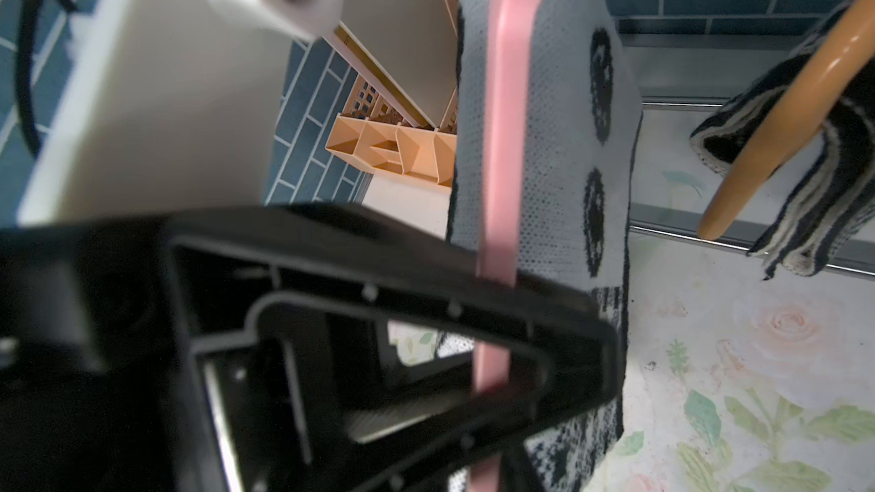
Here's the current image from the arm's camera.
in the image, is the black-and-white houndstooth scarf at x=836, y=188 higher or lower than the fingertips higher
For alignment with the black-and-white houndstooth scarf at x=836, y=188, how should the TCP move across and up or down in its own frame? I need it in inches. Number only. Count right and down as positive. (6.5, -1.7)
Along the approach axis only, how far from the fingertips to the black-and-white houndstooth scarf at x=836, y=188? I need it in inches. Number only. 3.3
